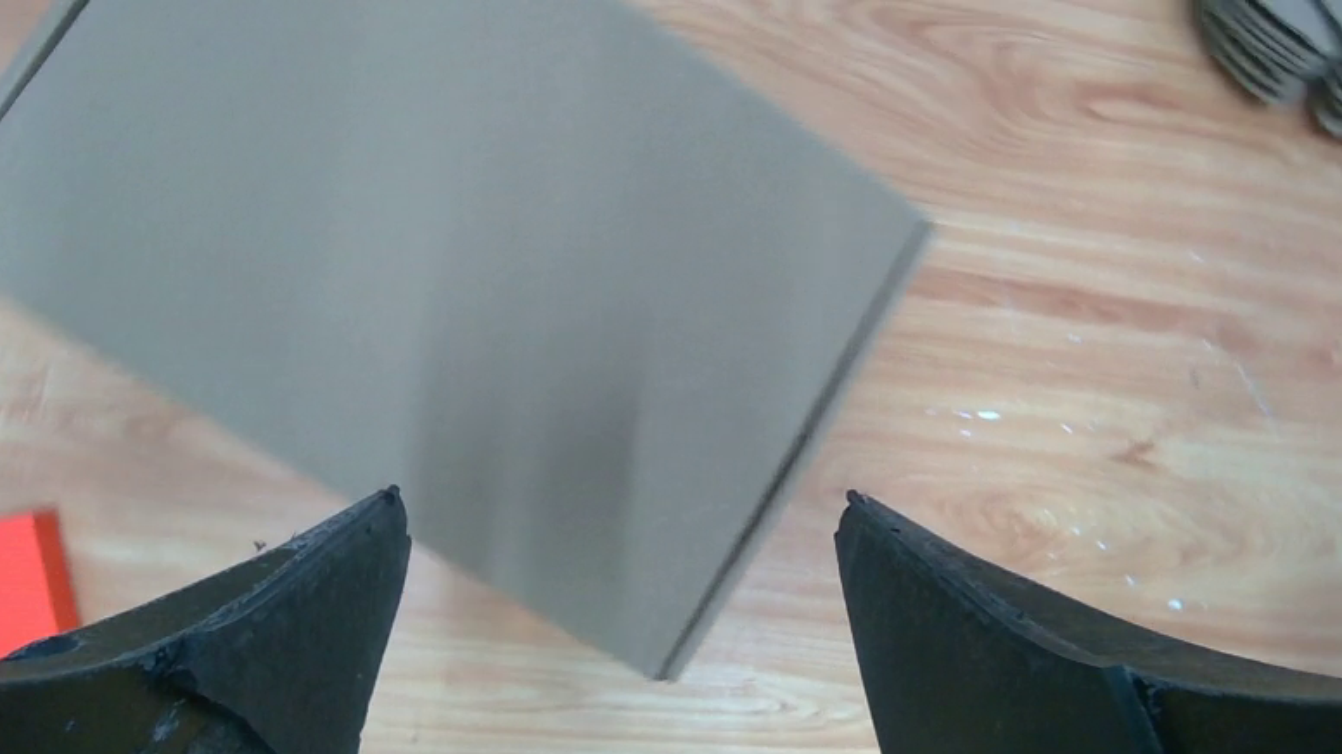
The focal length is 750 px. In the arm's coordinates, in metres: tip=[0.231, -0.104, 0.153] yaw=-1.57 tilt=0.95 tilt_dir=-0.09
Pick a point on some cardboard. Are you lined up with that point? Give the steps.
Cardboard: pixel (445, 232)
Where the gripper would land if lowered straight down: (585, 492)
Offset right in the image ≈ -0.045 m
Offset up in the image ≈ 0.079 m
Image right, in the arm's axes = (cos(yaw), sin(yaw)) = (cos(-1.57), sin(-1.57)) = (0.001, -1.000)
Image up, in the arm's axes = (-sin(yaw), cos(yaw)) = (1.000, 0.001)
Move = offset right × image right + offset up × image up = -0.045 × (0.001, -1.000) + 0.079 × (1.000, 0.001) = (0.079, 0.045) m
Target = tip + move = (0.231, -0.104) + (0.079, 0.045) = (0.310, -0.059) m
Length of the move = √(0.079² + 0.045²) = 0.091 m
Lined up (within 0.02 m)? 0.091 ≥ 0.02, so no
